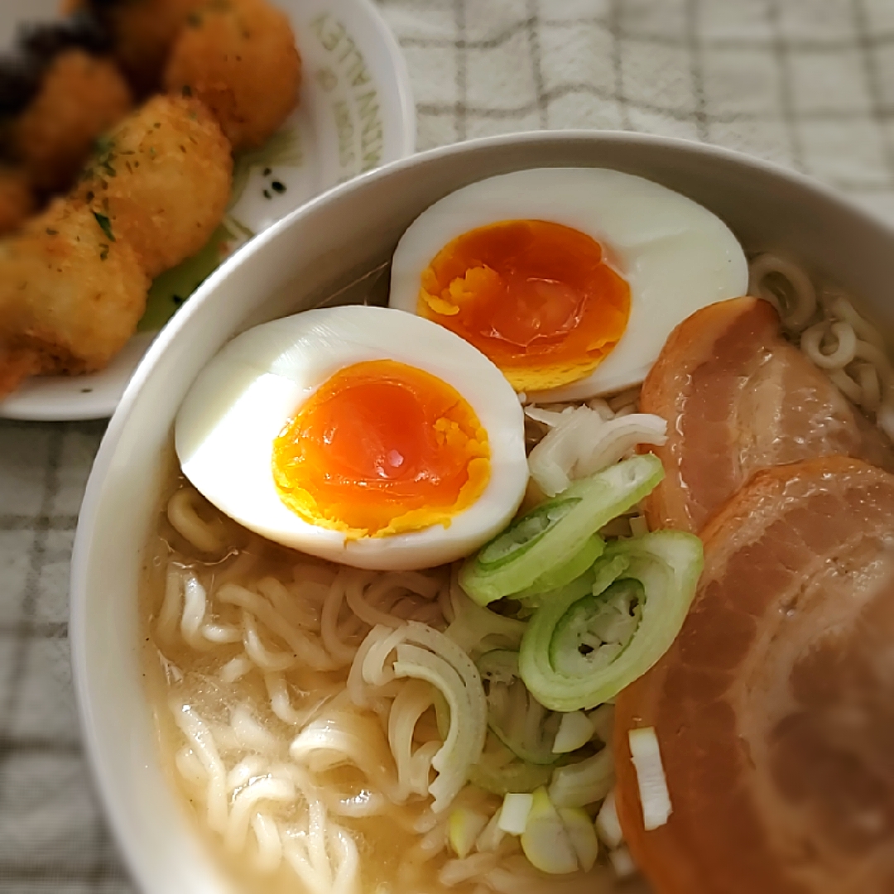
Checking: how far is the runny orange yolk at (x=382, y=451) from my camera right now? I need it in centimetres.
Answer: 20.6 cm or so.
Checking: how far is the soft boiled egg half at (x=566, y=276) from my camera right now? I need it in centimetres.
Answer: 22.3 cm or so.
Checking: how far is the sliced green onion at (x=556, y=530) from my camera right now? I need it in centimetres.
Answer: 18.6 cm or so.
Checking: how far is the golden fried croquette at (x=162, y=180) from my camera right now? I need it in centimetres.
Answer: 25.4 cm or so.
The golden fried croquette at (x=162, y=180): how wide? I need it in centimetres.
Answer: Looks like 3.2 cm.
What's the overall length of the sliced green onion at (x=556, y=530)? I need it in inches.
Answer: It's about 1.3 in long.
